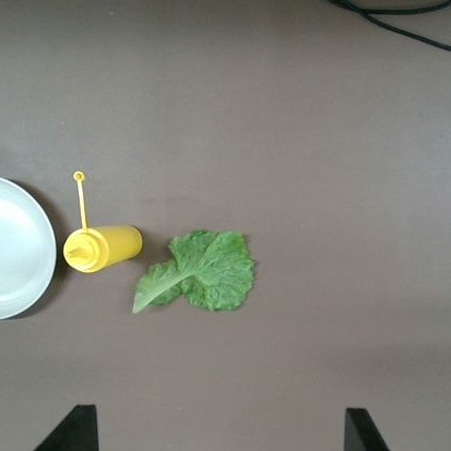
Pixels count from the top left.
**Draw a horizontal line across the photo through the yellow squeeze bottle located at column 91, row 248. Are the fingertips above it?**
no

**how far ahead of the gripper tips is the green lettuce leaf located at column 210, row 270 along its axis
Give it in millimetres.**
~409 millimetres

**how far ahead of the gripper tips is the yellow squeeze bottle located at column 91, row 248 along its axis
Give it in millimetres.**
~279 millimetres

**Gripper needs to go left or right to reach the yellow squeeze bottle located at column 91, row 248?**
left

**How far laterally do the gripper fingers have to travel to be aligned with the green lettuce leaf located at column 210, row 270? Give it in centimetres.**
4.2 centimetres to the left

